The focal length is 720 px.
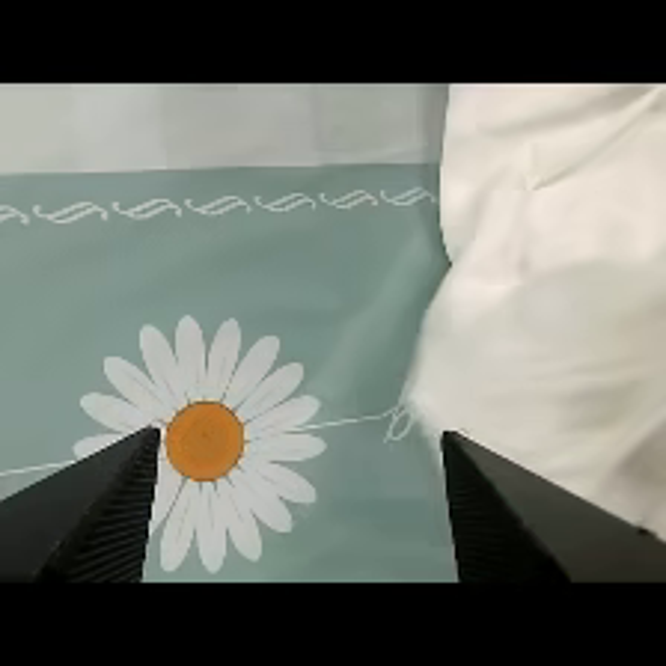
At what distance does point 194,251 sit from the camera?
348 millimetres

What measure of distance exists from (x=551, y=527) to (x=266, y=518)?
0.278 m

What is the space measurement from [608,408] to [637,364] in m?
0.035

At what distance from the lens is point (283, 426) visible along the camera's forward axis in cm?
35.6

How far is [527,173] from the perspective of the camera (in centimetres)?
41.3

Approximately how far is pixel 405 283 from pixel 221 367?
0.361 ft

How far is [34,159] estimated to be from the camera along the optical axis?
1.072 ft

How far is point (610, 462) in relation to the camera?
41.6 cm

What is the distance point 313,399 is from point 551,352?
0.146 meters

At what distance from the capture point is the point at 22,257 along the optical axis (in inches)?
12.70

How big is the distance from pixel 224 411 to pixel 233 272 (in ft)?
0.226

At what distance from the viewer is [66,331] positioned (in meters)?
0.326

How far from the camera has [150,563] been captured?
33.1 centimetres

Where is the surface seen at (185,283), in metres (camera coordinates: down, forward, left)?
(-0.029, 0.345, 0.060)

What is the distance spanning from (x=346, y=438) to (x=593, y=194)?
8.39 inches

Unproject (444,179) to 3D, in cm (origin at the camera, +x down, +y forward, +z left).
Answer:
(-9.1, 39.5, -7.4)

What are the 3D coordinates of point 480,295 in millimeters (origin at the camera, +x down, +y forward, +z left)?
(-27, 398, -94)

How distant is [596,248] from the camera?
16.73 inches
